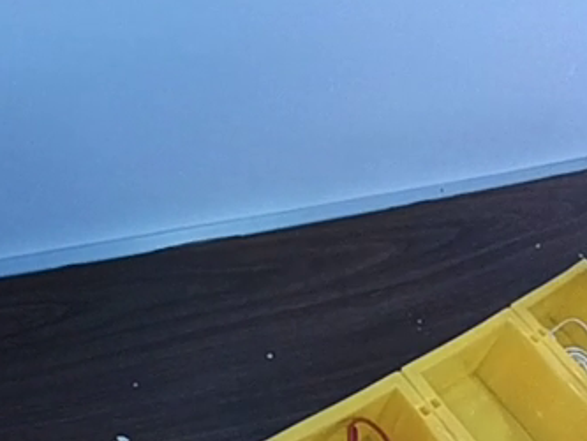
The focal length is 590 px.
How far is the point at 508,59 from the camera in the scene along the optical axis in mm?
600

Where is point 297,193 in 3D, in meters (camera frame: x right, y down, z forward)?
(0.004, -0.028, 0.613)

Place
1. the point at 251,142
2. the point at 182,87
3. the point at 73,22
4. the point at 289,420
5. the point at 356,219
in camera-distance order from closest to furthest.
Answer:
the point at 73,22, the point at 289,420, the point at 182,87, the point at 251,142, the point at 356,219

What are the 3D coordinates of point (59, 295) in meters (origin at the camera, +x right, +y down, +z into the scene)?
(-0.201, 0.066, 0.482)

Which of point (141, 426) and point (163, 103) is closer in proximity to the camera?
point (141, 426)

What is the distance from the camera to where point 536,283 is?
0.587 meters

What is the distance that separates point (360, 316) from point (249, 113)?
205 mm

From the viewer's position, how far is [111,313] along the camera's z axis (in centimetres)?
48.1

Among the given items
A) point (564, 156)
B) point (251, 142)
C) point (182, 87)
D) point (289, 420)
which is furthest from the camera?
point (564, 156)

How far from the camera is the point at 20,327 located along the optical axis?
45.1 cm

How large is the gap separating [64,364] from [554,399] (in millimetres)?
384

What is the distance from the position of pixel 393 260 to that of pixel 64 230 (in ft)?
1.041

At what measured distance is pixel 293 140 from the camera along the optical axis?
55.9 centimetres

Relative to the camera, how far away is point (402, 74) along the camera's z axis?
558 millimetres

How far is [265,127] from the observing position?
0.535 m

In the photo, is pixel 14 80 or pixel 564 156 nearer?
pixel 14 80

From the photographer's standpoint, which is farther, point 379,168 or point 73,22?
point 379,168

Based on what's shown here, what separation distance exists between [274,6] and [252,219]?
0.724ft

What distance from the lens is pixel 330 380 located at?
470 millimetres

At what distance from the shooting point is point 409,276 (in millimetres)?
568

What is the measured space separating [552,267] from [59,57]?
1.745 ft

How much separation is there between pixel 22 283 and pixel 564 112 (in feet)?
2.182

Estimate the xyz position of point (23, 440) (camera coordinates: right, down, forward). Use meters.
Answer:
(-0.196, 0.161, 0.383)
